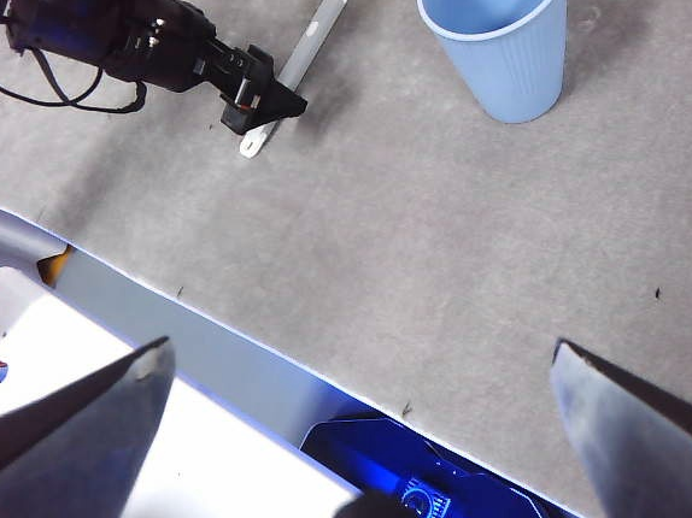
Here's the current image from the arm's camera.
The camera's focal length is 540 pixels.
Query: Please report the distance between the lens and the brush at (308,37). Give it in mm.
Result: Roughly 474 mm
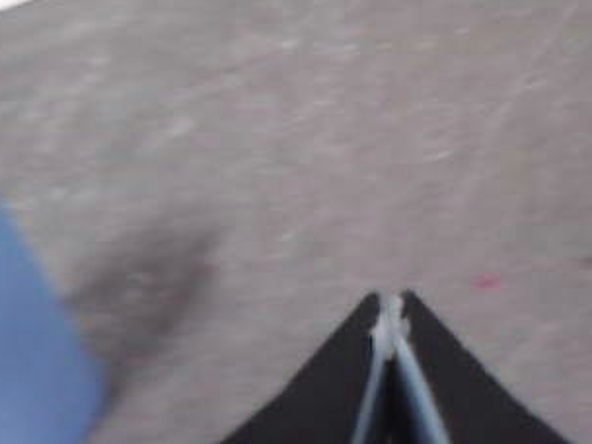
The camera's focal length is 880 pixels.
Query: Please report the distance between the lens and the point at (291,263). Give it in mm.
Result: Roughly 352 mm
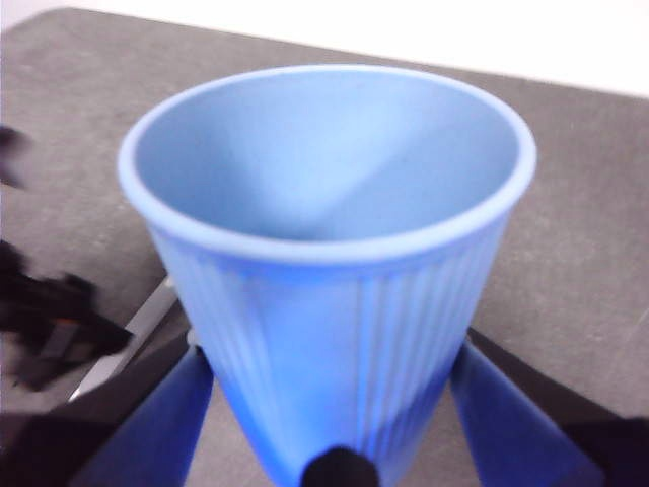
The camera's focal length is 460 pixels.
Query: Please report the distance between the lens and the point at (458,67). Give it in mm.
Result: Roughly 673 mm
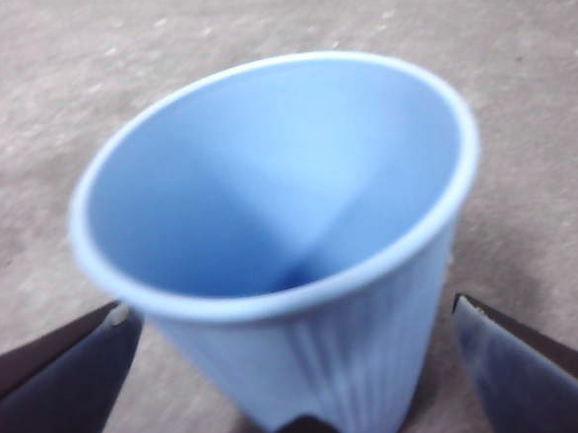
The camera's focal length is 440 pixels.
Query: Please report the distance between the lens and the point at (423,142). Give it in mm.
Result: Roughly 98 mm
